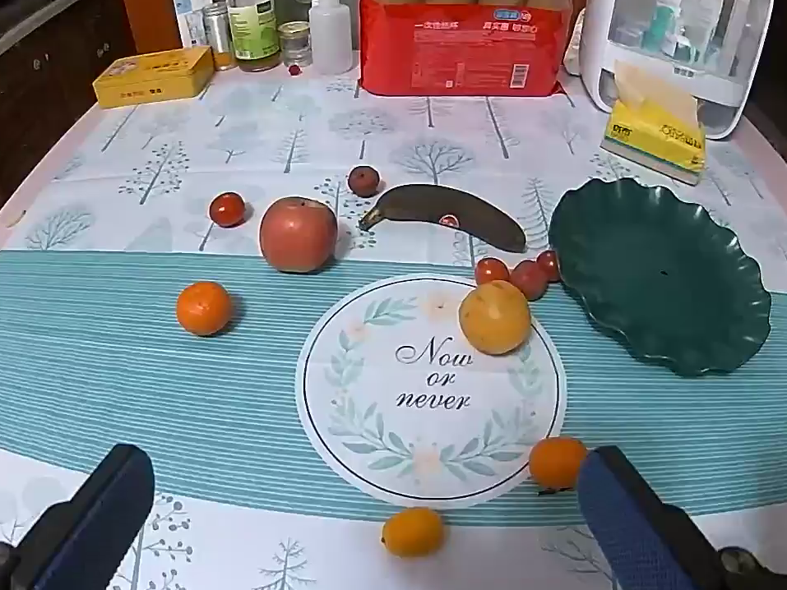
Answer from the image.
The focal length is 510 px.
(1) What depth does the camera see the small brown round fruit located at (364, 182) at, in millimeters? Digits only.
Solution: 490
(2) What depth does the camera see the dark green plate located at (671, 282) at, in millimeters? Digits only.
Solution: 413
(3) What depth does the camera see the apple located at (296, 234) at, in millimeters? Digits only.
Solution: 407
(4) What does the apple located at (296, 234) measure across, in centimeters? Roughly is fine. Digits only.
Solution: 7
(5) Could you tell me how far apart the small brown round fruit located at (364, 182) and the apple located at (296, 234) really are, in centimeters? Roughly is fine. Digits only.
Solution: 12
